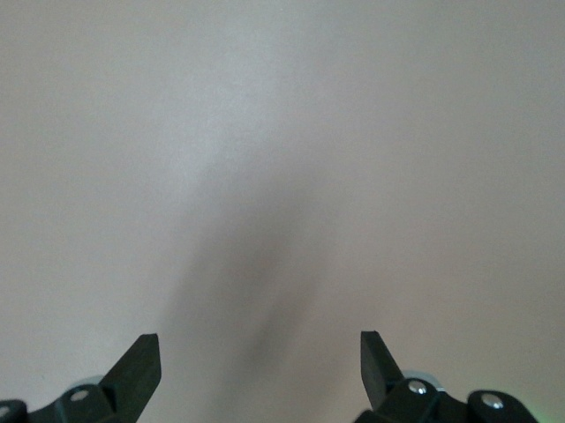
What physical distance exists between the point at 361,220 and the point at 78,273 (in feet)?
1.15

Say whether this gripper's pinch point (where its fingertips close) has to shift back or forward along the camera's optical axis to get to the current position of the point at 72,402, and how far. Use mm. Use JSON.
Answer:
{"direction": "back", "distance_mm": 65}

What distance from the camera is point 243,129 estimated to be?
40.7 cm

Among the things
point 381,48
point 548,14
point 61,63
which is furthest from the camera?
point 548,14

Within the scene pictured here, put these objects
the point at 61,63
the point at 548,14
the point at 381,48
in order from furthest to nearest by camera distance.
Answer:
the point at 548,14 → the point at 381,48 → the point at 61,63

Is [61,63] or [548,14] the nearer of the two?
[61,63]

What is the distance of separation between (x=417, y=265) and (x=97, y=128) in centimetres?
43.3

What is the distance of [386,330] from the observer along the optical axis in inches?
18.48

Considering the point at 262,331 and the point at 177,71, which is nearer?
the point at 177,71

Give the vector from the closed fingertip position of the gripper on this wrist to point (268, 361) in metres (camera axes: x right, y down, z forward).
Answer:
(-0.010, 0.137, 0.286)

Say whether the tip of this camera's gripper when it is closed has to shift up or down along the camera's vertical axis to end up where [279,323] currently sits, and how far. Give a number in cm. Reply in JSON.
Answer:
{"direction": "down", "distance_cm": 8.5}

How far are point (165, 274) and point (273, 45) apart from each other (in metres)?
0.30

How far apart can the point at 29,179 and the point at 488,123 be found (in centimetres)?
57.0

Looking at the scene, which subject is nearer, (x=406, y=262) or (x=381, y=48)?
(x=381, y=48)

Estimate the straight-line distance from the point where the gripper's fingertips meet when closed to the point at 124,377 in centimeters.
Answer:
6.6

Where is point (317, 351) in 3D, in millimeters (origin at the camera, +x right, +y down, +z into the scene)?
(44, 186, 458)

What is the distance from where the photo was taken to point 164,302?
1.373ft

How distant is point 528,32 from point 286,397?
1.919ft

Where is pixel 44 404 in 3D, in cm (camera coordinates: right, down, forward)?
(-29.0, 23.3, 41.0)

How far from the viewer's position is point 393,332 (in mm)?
471

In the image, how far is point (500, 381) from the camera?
510 millimetres

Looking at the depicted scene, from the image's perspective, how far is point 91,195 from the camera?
39.0 cm

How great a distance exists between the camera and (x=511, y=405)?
0.307 feet

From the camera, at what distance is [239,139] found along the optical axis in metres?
0.41

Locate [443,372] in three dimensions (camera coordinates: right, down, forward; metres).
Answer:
(0.231, 0.232, 0.492)

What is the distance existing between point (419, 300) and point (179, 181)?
0.36 meters

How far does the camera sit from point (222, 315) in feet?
1.42
